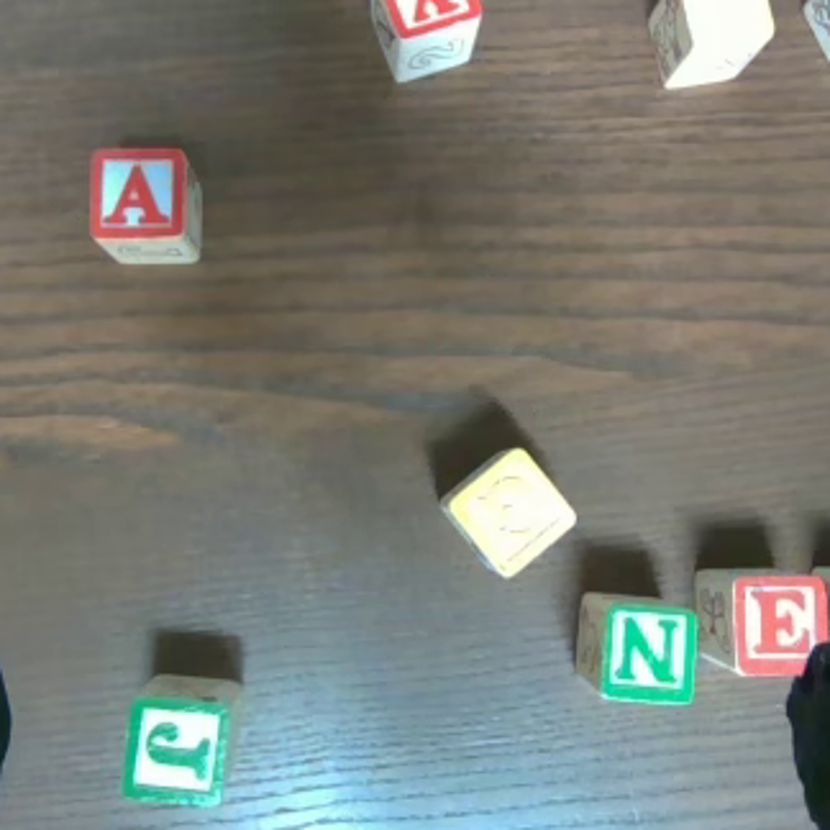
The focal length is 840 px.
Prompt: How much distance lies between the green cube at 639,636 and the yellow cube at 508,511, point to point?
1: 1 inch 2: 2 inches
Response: 2: 2 inches

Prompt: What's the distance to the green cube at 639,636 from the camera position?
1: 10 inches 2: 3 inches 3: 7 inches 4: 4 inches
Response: 1: 10 inches

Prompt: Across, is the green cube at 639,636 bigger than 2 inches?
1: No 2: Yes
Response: 1: No

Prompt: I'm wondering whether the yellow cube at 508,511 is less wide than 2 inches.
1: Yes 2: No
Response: 1: Yes

